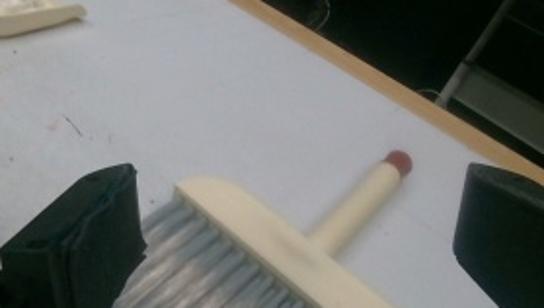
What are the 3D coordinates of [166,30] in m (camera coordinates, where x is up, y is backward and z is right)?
(0.122, -0.422, -0.104)

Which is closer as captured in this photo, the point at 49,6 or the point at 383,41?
the point at 49,6

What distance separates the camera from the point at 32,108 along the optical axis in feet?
0.921

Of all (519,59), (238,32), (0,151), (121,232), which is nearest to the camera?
(121,232)

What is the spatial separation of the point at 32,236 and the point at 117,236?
2.1 centimetres

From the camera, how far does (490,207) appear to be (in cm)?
8.9

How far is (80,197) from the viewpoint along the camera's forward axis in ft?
0.261

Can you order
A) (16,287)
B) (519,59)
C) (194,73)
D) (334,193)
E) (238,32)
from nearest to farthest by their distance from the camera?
(16,287)
(334,193)
(194,73)
(238,32)
(519,59)

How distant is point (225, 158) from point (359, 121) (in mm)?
154

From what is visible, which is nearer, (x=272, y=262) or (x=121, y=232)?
(x=121, y=232)

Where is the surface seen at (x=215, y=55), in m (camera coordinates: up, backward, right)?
(0.095, -0.413, -0.055)

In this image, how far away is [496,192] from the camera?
87 millimetres

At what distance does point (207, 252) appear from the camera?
214 mm

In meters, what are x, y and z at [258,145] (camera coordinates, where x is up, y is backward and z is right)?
(0.006, -0.325, -0.011)

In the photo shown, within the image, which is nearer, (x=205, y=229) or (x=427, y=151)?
(x=205, y=229)

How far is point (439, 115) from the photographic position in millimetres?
501

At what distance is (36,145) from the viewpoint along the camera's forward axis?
257mm

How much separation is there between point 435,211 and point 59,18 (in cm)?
34.9

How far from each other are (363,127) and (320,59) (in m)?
0.120

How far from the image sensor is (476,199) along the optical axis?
9.2cm

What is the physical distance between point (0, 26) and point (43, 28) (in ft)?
0.130

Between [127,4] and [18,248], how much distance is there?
42.7 centimetres

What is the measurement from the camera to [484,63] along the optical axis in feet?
5.158
